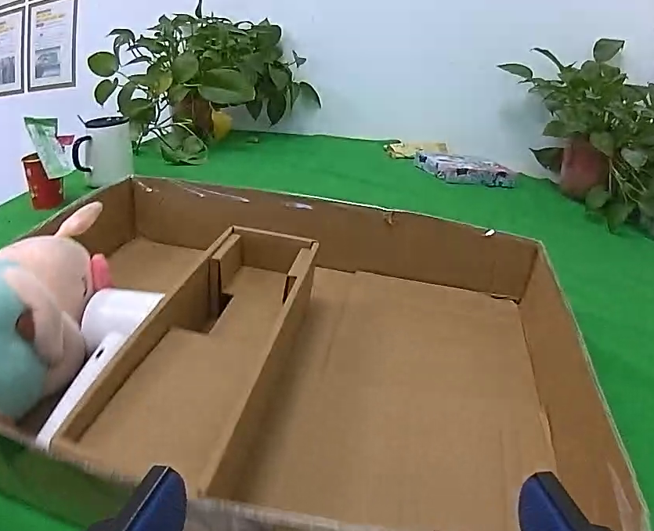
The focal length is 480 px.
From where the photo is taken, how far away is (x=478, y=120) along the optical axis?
112.5 cm

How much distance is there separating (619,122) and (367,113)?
0.607 meters

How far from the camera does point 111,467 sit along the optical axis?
0.175 metres

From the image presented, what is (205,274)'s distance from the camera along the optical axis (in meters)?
0.359

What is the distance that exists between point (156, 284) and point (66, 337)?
0.170 m

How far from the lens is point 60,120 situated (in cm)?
136.2

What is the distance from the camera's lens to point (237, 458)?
22.0 centimetres

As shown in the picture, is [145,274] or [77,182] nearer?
[145,274]

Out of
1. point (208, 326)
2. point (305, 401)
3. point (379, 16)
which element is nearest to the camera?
point (305, 401)

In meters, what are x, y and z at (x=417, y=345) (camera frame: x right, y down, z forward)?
(0.074, 0.065, 0.386)

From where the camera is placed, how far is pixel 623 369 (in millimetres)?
395

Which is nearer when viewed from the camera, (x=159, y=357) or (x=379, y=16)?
(x=159, y=357)

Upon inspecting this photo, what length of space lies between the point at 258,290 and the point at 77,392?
175 mm

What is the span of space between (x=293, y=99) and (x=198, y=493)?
1.126 metres

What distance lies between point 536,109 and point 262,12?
0.725 meters

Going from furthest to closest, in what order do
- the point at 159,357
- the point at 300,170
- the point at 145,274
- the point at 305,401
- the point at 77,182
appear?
the point at 300,170, the point at 77,182, the point at 145,274, the point at 305,401, the point at 159,357

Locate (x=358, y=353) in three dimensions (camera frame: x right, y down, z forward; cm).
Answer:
(2.4, 6.8, 37.0)

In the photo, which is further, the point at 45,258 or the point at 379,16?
the point at 379,16

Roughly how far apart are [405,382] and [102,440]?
8.50 inches

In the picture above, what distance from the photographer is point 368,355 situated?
1.209 feet

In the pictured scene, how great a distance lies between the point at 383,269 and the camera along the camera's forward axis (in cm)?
48.8

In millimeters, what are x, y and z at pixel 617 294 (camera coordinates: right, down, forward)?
(378, 27, 549)

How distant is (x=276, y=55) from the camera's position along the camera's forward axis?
3.629 ft
